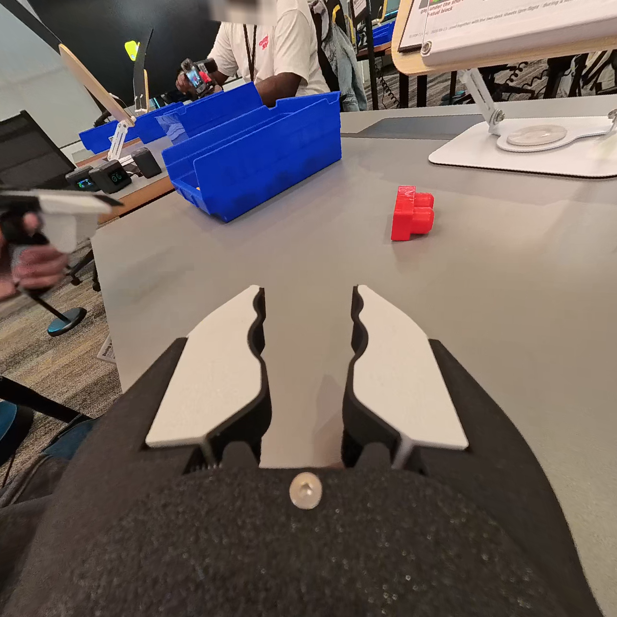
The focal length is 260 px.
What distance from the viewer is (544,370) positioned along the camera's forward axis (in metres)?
0.161

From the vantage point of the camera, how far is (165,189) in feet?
2.259

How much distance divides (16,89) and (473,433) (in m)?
5.362

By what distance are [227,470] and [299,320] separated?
19.3 centimetres

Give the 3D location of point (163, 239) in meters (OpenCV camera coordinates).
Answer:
(-0.255, -0.124, 0.470)

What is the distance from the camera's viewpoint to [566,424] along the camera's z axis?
14.0 cm

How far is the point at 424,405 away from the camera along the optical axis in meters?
0.069

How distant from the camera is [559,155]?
31.3 cm

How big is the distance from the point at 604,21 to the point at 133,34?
162.24 inches

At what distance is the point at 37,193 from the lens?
0.265 m

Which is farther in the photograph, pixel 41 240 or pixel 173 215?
pixel 173 215

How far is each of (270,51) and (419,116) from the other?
2.962 ft

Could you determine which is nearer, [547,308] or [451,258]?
[547,308]

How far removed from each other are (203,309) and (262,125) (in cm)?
49.6

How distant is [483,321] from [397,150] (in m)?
0.407

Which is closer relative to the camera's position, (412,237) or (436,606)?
(436,606)

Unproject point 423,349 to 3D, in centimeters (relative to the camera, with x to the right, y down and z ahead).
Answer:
(3.8, 1.3, 8.8)

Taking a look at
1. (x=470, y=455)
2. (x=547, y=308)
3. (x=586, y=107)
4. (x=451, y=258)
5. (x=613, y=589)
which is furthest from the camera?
(x=586, y=107)

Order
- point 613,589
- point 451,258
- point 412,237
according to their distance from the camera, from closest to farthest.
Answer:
point 613,589, point 451,258, point 412,237

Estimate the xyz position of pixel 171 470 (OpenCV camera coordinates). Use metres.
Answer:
(-0.029, 0.034, 0.056)

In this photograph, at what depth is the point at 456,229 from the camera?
0.277 metres

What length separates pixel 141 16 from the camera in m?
2.673

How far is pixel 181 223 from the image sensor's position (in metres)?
0.501
